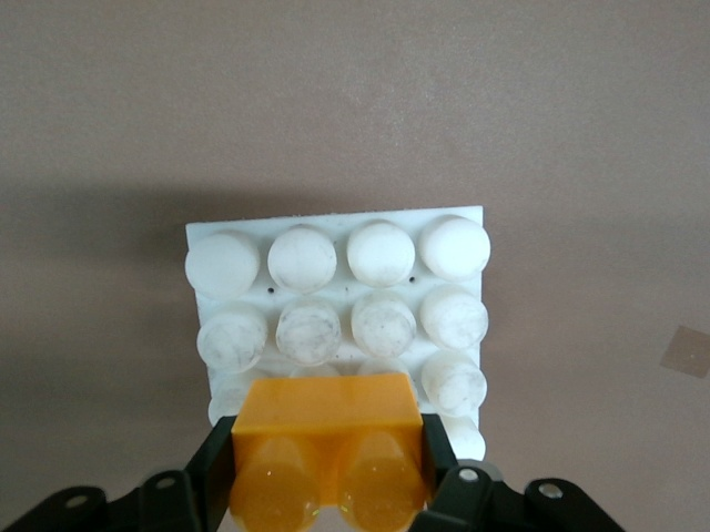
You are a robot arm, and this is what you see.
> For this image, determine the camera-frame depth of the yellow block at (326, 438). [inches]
5.3
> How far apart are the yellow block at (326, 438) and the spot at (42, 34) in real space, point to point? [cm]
18.2
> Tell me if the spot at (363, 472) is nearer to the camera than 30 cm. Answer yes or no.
Yes
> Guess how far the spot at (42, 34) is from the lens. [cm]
16.2
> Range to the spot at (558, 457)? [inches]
9.2
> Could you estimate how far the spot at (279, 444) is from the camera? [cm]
13.0
